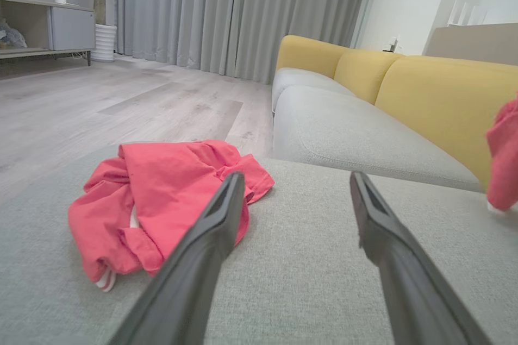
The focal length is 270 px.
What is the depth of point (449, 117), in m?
1.008
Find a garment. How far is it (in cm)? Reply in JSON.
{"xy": [165, 198], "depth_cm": 26.9}
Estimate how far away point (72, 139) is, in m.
1.149
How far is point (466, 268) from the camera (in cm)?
28.9
